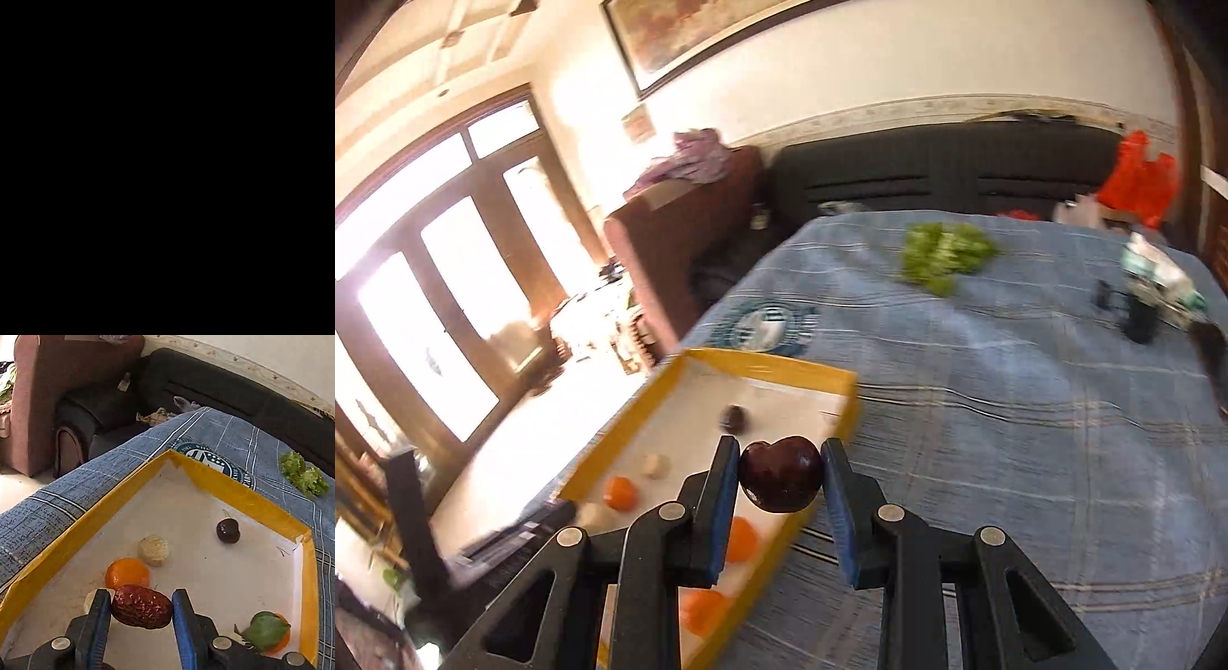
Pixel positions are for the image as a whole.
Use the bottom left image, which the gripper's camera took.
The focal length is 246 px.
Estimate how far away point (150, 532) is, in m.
0.248
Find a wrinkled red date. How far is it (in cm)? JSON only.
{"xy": [142, 612], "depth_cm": 10.6}
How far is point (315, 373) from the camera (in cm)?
104.8
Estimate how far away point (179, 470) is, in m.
0.316
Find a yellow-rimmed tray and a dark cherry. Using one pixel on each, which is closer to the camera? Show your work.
Yellow-rimmed tray: pixel (247, 497), depth ≈ 29.8 cm
Dark cherry: pixel (228, 530), depth ≈ 25.9 cm
Comparison: 25.9 < 29.8
Closer to the camera: dark cherry
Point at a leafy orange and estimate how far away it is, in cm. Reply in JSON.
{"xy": [269, 632], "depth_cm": 16.7}
